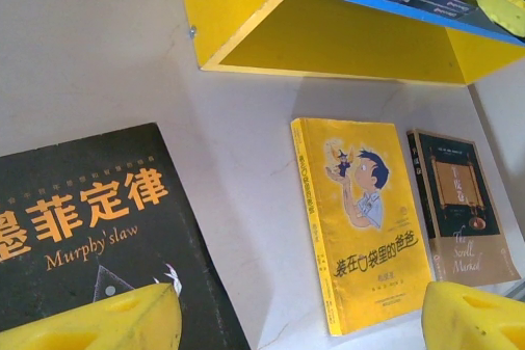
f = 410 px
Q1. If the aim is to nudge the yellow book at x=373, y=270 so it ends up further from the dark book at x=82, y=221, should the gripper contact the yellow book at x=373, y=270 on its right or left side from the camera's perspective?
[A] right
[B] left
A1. B

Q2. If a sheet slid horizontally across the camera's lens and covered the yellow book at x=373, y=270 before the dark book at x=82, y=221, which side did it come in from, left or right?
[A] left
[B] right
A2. B

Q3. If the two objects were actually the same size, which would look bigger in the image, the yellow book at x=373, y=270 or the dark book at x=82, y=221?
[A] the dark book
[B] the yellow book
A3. A

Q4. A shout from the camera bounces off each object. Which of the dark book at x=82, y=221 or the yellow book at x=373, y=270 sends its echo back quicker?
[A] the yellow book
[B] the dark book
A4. B

